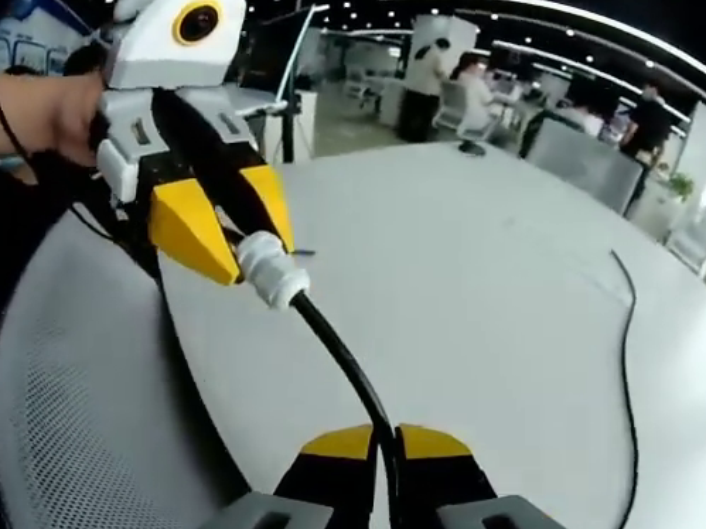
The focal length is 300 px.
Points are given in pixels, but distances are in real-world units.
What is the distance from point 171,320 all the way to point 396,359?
27.1cm

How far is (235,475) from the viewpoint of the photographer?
191 millimetres

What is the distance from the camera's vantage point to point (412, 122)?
3.24 m

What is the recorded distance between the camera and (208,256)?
0.10 m

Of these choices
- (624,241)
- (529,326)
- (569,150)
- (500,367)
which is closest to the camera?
(500,367)

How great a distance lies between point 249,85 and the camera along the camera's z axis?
69.1 centimetres

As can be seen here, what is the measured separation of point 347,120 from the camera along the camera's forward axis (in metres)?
4.03

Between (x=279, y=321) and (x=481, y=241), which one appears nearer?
(x=279, y=321)

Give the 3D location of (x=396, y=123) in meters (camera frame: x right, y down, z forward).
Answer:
(0.546, -1.857, 3.599)

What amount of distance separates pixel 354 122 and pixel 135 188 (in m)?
4.39

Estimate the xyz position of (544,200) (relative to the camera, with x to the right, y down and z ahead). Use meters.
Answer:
(0.512, -0.183, 0.680)

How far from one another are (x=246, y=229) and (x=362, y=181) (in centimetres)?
51.7

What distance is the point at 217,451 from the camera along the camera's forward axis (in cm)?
20.6

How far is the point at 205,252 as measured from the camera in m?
0.10

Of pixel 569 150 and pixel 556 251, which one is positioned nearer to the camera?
pixel 556 251

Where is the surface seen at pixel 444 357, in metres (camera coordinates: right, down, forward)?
(0.095, 0.096, 0.290)

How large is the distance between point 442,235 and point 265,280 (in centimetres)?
41.3

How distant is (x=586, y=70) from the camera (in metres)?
2.73

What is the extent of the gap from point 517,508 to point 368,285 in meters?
0.33

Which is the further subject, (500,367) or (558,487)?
(500,367)

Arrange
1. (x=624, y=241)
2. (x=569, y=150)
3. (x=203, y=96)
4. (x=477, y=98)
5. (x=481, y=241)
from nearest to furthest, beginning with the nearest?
(x=203, y=96) < (x=481, y=241) < (x=624, y=241) < (x=569, y=150) < (x=477, y=98)

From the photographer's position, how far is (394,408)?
0.24 m

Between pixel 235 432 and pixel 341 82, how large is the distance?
5500 millimetres
